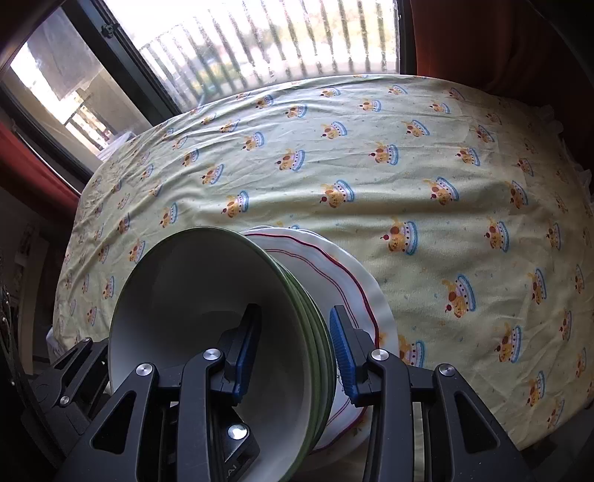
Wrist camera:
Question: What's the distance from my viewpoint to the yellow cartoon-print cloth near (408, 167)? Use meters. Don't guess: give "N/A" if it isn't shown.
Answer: 0.224 m

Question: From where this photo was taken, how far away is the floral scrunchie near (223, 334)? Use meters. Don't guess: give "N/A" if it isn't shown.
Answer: N/A

